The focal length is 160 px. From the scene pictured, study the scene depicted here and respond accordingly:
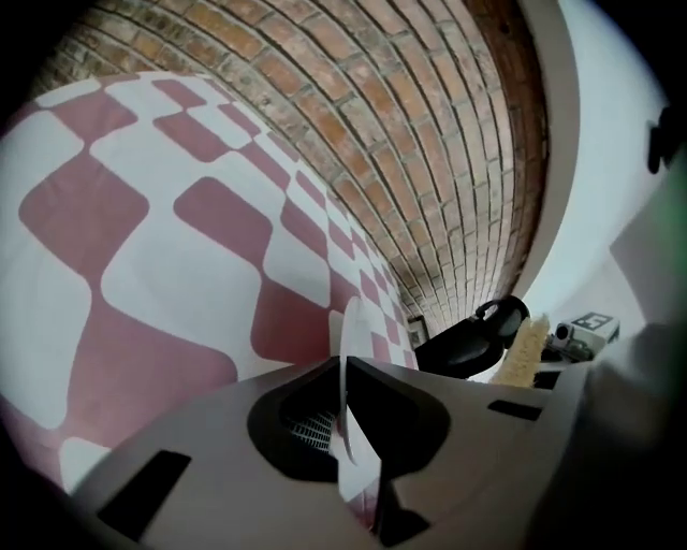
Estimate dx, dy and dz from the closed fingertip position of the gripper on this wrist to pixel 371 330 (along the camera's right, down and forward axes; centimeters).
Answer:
(4.3, 3.7, 15.0)

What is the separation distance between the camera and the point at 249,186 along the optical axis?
0.499 ft

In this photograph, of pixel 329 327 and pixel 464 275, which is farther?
pixel 464 275

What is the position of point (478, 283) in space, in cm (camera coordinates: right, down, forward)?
(78.5, 4.1, 76.9)

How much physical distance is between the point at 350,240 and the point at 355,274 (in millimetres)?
94

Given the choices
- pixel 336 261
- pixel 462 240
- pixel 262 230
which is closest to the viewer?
pixel 262 230

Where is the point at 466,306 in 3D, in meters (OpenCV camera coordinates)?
(0.914, 0.225, 1.004)

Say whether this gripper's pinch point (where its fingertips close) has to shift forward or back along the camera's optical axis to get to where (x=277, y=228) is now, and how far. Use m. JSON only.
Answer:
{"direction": "forward", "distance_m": 0.057}

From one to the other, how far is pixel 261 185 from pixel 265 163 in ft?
0.193

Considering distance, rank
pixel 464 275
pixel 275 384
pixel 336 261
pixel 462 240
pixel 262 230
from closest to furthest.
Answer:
pixel 275 384, pixel 262 230, pixel 336 261, pixel 462 240, pixel 464 275

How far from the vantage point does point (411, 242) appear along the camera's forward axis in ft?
1.754

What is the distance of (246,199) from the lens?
142mm

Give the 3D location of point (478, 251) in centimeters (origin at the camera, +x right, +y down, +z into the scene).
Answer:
(59.3, -10.5, 57.7)

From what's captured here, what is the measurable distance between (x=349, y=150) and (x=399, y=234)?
0.300 meters

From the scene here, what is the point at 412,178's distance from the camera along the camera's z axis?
36.4 cm

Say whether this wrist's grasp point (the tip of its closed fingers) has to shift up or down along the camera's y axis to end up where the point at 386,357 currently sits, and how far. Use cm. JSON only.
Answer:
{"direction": "down", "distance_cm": 9.2}

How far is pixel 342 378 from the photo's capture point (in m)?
0.099

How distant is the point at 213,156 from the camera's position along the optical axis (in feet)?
0.389

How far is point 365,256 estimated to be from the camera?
0.400m

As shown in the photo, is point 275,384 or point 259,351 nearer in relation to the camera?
point 275,384

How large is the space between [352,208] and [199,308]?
426 millimetres

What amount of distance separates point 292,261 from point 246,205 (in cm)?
7.4

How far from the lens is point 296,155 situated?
1.004ft

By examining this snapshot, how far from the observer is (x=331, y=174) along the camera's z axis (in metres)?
0.354

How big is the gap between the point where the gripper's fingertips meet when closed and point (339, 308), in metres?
0.095

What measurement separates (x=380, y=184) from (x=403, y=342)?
40.8 centimetres
